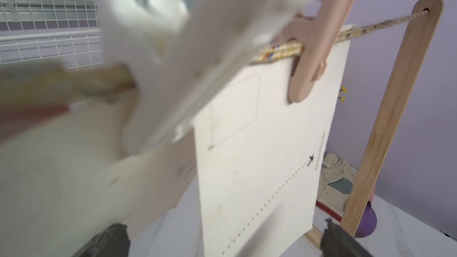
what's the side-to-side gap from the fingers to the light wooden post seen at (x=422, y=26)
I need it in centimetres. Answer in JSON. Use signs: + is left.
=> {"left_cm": -23.3}
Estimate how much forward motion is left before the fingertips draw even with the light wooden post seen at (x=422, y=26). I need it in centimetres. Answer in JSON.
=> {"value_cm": 21.9}
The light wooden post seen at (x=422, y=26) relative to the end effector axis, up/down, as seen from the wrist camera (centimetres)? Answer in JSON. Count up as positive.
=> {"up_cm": 5.3}
